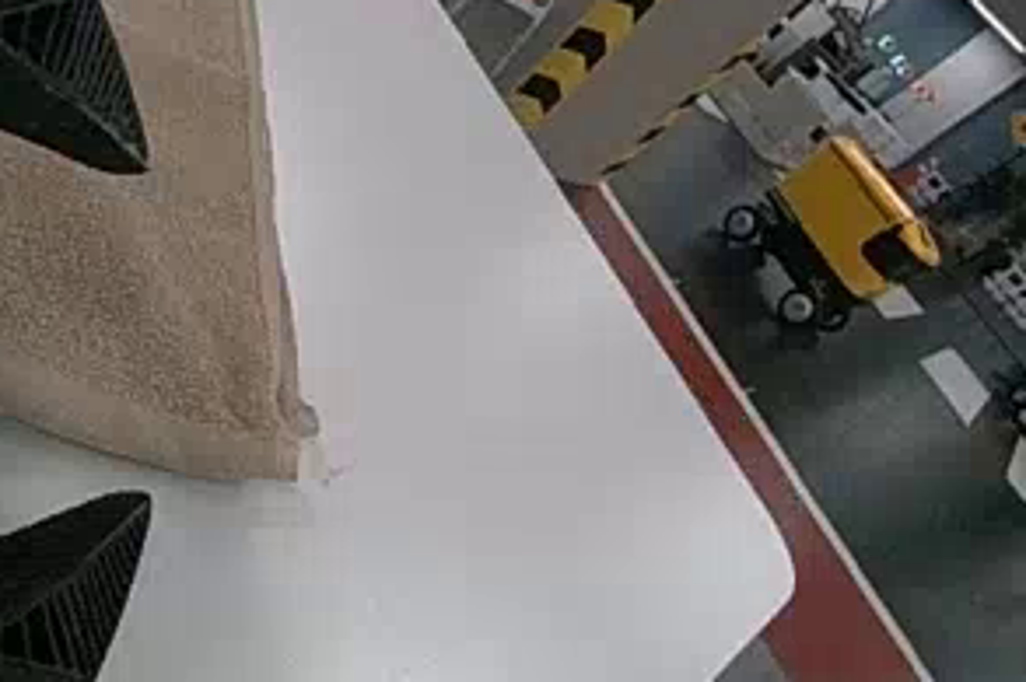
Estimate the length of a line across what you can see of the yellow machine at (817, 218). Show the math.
Real size: about 71.7 cm
Edge pixels: (788, 175), (870, 297)
Size in pixels = sqrt((870 - 788)^2 + (297 - 175)^2) = 147 px
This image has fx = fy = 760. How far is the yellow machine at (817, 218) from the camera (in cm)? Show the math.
Depth = focal length * real size / size in pixels = 760 * 71.7 / 147 = 370.7 cm
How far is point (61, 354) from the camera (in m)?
0.22
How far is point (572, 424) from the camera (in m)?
0.39
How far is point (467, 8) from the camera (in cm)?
245.8
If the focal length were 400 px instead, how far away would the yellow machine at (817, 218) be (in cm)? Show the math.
Depth = focal length * real size / size in pixels = 400 * 71.7 / 147 = 195.1 cm
